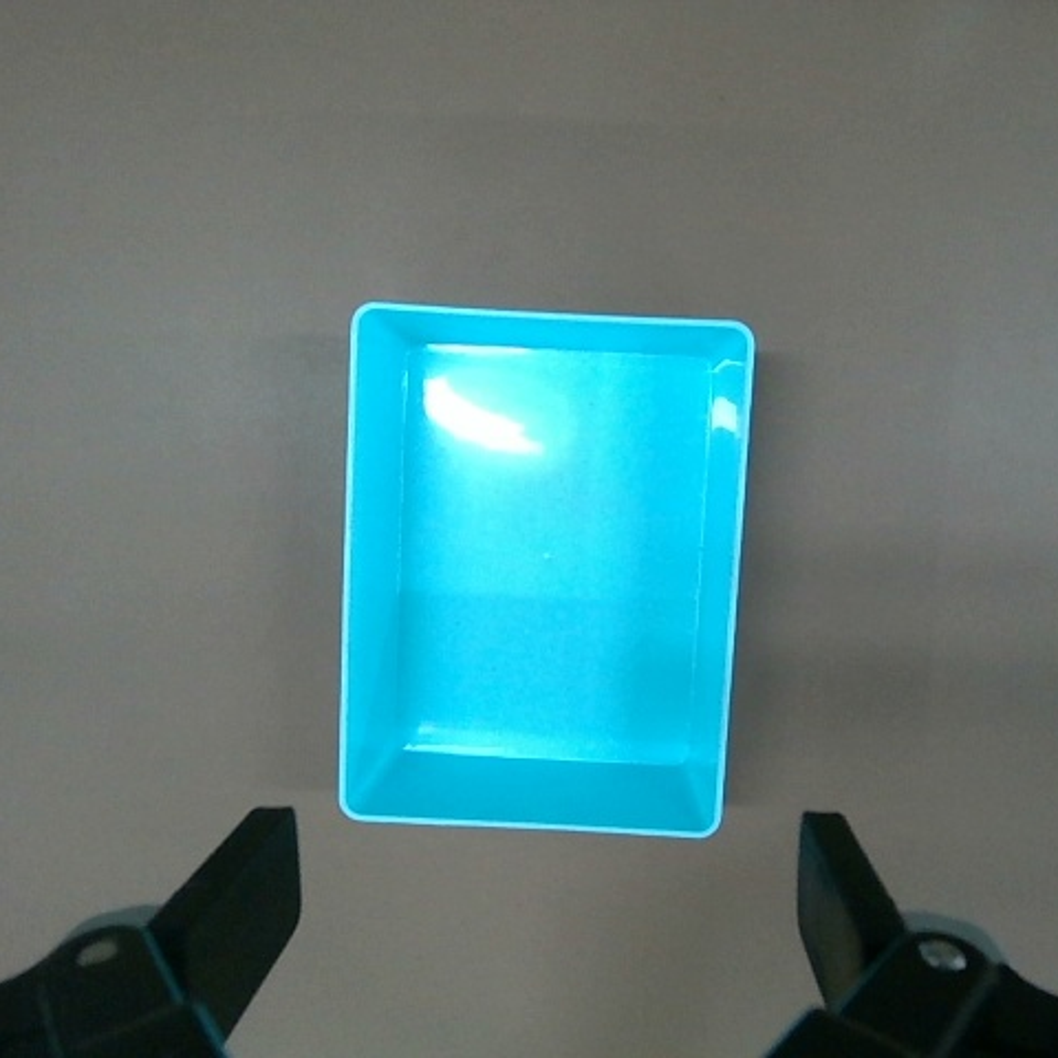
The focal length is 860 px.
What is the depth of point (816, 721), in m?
0.634
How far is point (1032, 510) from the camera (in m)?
0.620
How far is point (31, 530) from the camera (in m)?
0.617
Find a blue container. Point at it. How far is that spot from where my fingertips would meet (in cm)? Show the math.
Where the fingertips would meet: at (548, 861), depth ≈ 16.4 cm
Blue container: at (547, 483), depth ≈ 61.7 cm
Ahead = object depth − fingertip depth = 61.7 − 16.4 = 45.3 cm
Right of the fingertips ≈ -2.9 cm
Down from the fingertips ≈ -10.2 cm
Distance = √(ahead² + right² + down²) = √(45.3² + (-2.9)² + (-10.2)²) = 46.5 cm
